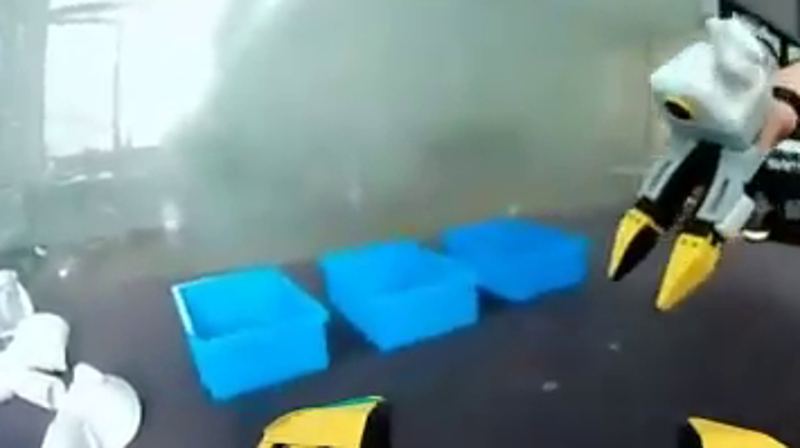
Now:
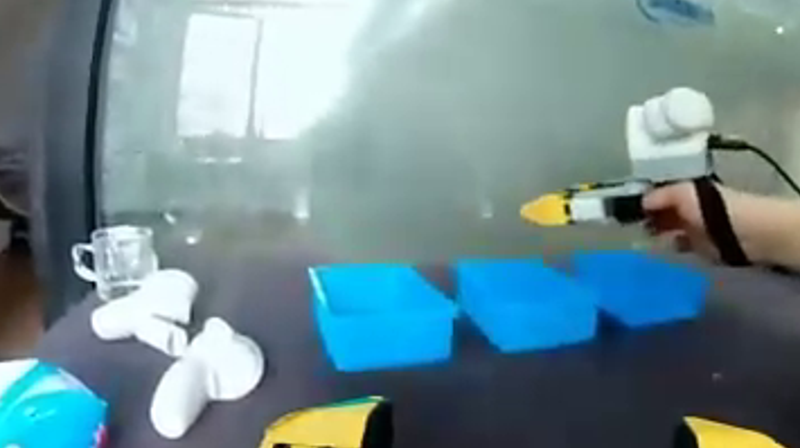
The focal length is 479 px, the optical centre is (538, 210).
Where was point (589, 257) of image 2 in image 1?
[462, 233]
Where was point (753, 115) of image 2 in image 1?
[616, 68]
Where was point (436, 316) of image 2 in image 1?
[306, 323]
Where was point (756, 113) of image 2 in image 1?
[618, 66]
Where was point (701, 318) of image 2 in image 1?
[586, 283]
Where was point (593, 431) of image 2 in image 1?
[495, 425]
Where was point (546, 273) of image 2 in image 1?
[421, 256]
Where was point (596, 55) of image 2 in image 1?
[454, 22]
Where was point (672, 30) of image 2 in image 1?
out of view
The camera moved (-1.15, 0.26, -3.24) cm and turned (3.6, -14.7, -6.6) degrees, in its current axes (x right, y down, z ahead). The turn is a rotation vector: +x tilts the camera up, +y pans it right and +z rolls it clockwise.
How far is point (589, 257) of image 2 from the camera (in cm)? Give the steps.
Same point in image 1: (462, 233)
Lens distortion: small
Corrected for the turn = (462, 233) rotated by (-3.6, 14.7, 6.6) degrees = (582, 261)
Shift in x = 582 - 589 = -7 px, too small to triangulate
Depth by eye ≈ 65.4 cm
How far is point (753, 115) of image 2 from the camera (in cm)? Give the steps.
Same point in image 1: (616, 68)
Lens distortion: too large to triangulate
Depth by eye ≈ 109.2 cm
